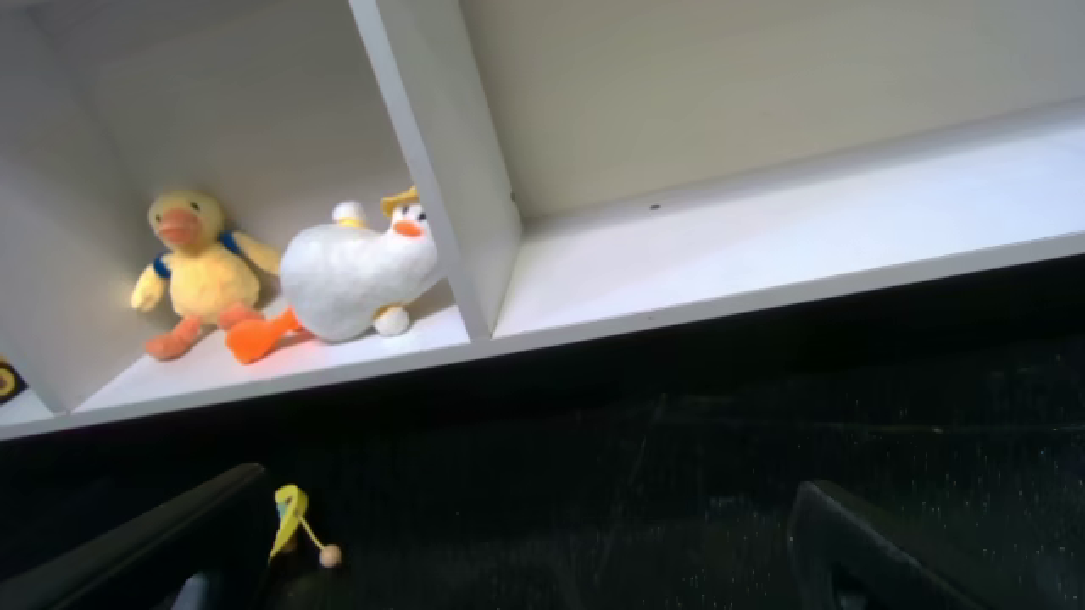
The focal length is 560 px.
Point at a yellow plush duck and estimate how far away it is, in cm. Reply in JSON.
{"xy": [205, 271], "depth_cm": 43.1}
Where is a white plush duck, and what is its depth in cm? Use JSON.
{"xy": [356, 271], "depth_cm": 34.0}
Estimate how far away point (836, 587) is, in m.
0.085
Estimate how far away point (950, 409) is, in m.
0.306
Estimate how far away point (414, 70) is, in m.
0.281
